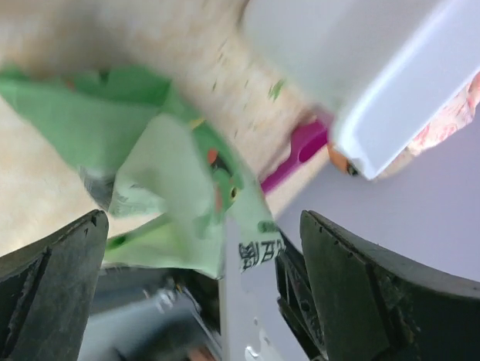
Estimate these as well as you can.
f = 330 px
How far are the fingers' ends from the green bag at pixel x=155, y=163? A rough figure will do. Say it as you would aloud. two inches
